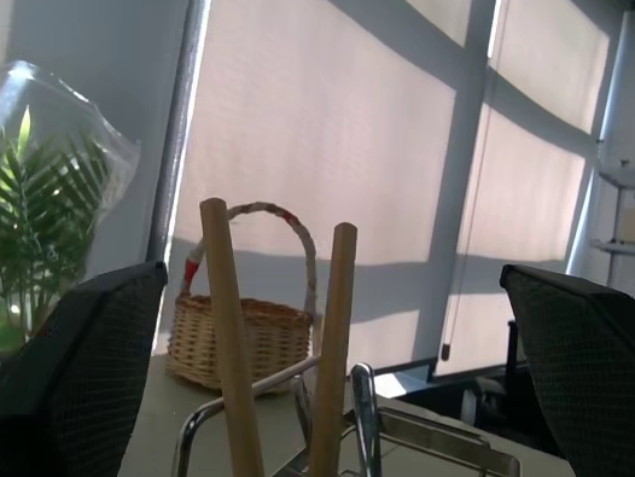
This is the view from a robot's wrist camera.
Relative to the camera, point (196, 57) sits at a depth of 883 mm.
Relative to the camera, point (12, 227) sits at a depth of 382 mm.
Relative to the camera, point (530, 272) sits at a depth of 96 mm.
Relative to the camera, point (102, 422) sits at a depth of 68 mm.
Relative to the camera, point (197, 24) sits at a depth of 872 mm.
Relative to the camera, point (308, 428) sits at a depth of 181 mm.
